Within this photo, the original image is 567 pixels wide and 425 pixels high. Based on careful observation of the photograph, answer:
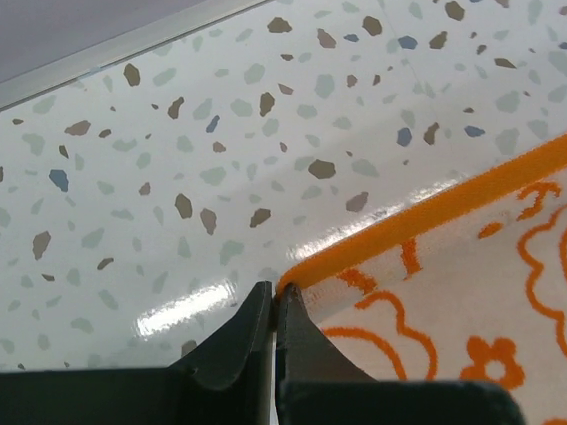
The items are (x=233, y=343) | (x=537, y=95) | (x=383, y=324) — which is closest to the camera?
(x=233, y=343)

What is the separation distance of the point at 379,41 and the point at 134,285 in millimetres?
278

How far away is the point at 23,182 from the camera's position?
31.8cm

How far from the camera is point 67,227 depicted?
1.020 ft

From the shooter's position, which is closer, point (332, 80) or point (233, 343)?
point (233, 343)

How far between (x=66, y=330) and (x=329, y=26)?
320 mm

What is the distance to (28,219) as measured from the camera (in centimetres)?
31.3

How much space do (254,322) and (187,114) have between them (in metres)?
0.255

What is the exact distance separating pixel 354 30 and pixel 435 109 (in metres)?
0.094

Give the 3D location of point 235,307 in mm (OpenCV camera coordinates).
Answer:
(-36, 72, 296)

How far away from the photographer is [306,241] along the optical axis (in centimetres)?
30.1

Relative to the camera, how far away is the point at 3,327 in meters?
0.301

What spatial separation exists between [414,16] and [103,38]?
0.854 ft

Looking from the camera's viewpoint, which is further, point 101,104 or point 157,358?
point 101,104

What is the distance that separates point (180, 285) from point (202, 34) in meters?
0.207

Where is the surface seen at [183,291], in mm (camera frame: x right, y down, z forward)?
(-76, 61, 300)

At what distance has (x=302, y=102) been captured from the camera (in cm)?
31.8

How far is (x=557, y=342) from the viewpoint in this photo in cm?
28.2

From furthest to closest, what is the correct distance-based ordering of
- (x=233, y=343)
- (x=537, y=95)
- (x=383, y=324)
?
(x=537, y=95)
(x=383, y=324)
(x=233, y=343)

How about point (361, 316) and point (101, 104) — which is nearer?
point (361, 316)

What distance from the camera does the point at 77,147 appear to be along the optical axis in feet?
1.052

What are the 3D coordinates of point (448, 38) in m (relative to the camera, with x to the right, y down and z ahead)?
(0.137, -0.144, 0.321)

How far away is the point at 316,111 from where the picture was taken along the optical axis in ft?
1.038
